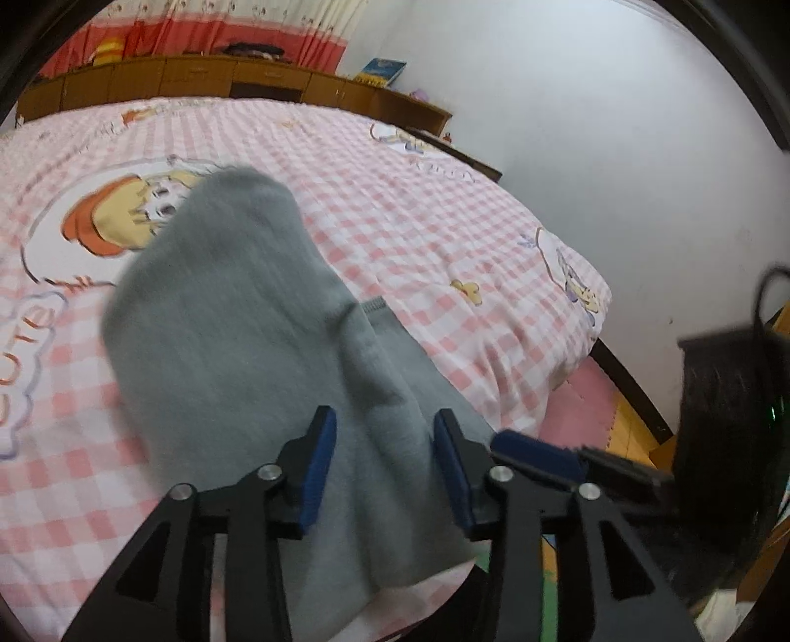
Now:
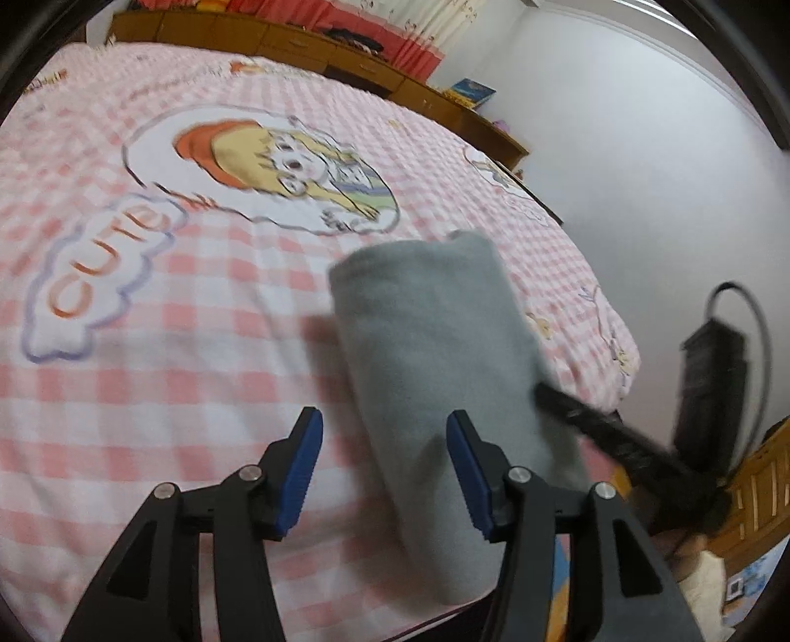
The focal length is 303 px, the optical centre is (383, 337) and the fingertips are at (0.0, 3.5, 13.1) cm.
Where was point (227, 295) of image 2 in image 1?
[96, 373]
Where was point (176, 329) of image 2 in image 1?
[63, 416]
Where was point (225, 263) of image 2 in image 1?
[93, 342]
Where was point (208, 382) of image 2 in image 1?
[96, 455]
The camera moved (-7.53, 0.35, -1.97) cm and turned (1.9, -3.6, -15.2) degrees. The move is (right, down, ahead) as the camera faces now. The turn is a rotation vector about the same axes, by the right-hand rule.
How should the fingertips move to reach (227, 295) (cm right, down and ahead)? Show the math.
In image 1: (96, 373)
Lens distortion: too large to triangulate
Depth by eye: about 14.1 cm
Right of the camera: about -8.0 cm
Down from the camera: about -2.2 cm
From the fingertips = (right, down, depth) - fingertips = (-8.0, -2.2, 14.1) - (0.0, 3.5, 13.1) = (-8.0, -5.7, 1.0) cm
Between the fingers? no
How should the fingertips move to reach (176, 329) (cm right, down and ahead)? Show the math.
In image 1: (63, 416)
Lens distortion: too large to triangulate
Depth by eye: about 11.7 cm
Right of the camera: about -9.6 cm
Down from the camera: about -0.4 cm
From the fingertips = (right, down, depth) - fingertips = (-9.6, -0.4, 11.7) - (0.0, 3.5, 13.1) = (-9.6, -3.9, -1.4) cm
Between the fingers? no
